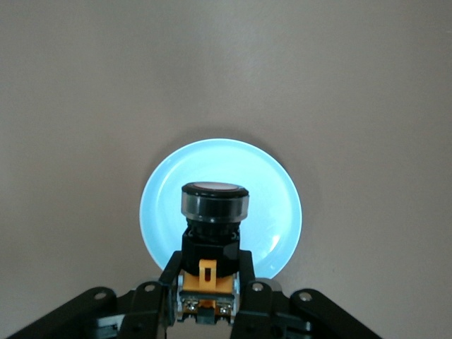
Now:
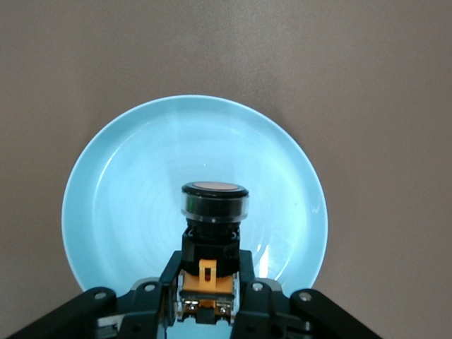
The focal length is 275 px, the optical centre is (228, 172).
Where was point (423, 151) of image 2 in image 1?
[358, 151]
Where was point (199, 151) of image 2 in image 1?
[216, 169]
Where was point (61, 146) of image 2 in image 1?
[131, 177]
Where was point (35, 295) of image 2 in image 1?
[124, 272]
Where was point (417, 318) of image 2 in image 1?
[372, 260]
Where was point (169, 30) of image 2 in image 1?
[189, 99]
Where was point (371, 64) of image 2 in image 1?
[316, 102]
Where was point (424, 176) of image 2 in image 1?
[362, 167]
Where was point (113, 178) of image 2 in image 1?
[166, 192]
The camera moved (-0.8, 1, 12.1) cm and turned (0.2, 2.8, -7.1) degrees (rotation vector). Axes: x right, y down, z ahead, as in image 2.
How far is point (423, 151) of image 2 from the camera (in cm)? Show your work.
In image 1: (358, 151)
Lens distortion: small
With the camera's turn undone = (358, 151) rotated by (-0.2, -2.8, 7.1) degrees = (343, 167)
Parallax in x = 343 - 423 = -80 px
Pixels from centre = 343 - 228 = 115 px
Depth = (focal length × move right - pixels from centre × move ahead) / parallax = (275 × (-0.8) - 115 × 12.1) / (-80) = (-220 - 1391.5) / (-80) = -1611.5 / (-80) = 20.1 cm
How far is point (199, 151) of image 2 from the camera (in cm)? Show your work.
In image 1: (216, 169)
Lens distortion: small
With the camera's turn undone = (216, 169) rotated by (-0.2, -2.8, 7.1) degrees = (203, 168)
Parallax in y = 168 - 151 = 17 px
Pixels from centre = 168 - 172 = -4 px
Depth = (focal length × move down - pixels from centre × move ahead) / parallax = (275 × 1 - (-4) × 12.1) / 17 = (275 - (-48.4)) / 17 = 323.4 / 17 = 19.0 cm
